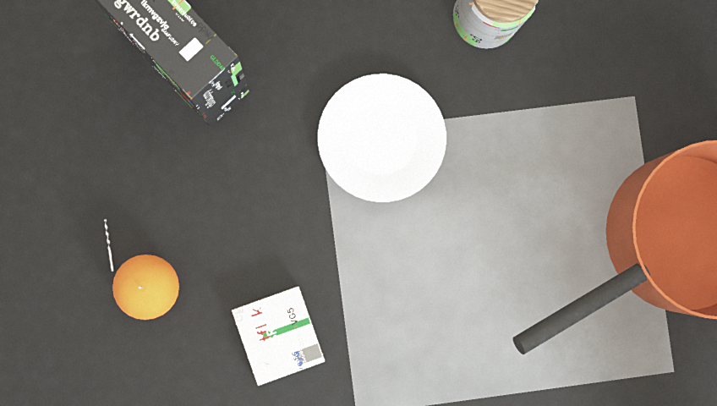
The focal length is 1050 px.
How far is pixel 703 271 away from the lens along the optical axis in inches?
50.32

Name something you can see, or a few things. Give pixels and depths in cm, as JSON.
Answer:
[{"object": "box", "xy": [278, 335], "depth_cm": 122.3}, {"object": "plate", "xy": [381, 138], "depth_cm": 126.8}]

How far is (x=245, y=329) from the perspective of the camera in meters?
1.221

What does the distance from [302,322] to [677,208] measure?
478 mm

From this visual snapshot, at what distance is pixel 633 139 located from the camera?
50.72 inches

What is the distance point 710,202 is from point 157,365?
697mm

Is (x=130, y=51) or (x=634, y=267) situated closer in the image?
(x=634, y=267)

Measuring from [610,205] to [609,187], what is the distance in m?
0.022

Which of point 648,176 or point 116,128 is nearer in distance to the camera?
point 648,176

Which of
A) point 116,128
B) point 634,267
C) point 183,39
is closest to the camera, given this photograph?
point 183,39

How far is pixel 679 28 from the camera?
130.0 cm

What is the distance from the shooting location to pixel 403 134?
50.00 inches

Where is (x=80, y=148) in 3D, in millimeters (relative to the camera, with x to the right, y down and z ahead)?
(-332, -65, 1254)

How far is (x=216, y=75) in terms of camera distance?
105.5 cm

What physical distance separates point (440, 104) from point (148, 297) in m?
0.418

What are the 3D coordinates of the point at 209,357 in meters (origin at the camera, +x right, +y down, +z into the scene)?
(-0.177, 0.183, 1.246)

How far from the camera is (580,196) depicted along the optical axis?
1280mm

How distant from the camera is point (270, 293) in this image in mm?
1255
